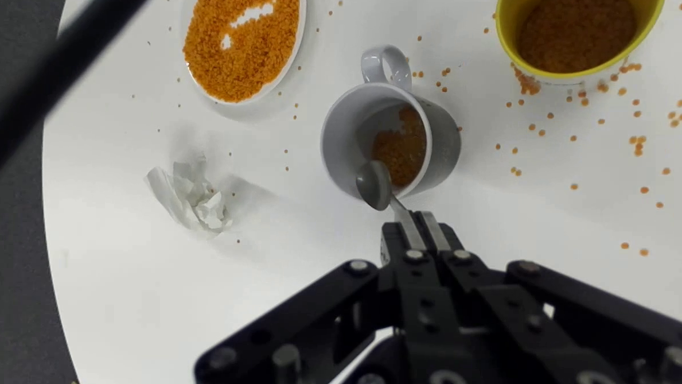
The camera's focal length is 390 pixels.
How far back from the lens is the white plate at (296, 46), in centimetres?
approximately 41.0 cm
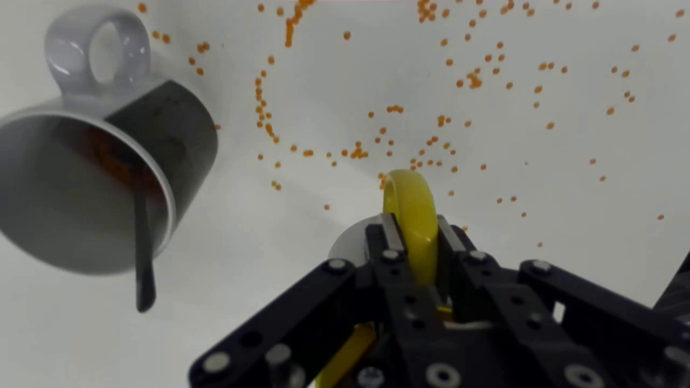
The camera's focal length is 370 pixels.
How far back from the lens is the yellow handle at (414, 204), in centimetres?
approximately 15.8 cm
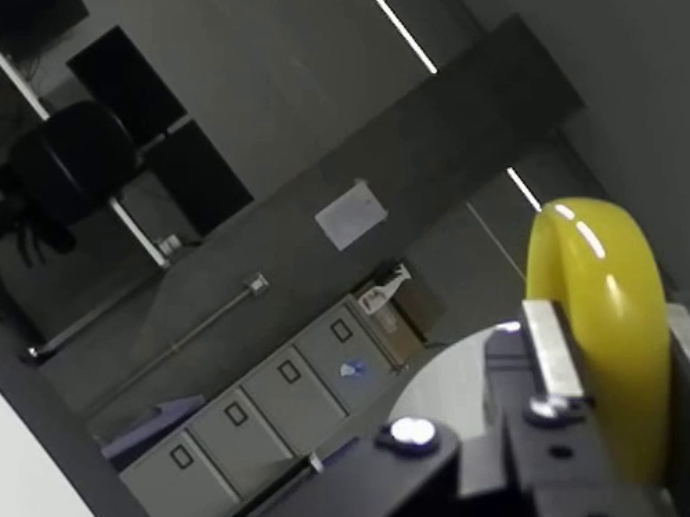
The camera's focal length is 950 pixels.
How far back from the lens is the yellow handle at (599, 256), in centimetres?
approximately 15.6 cm
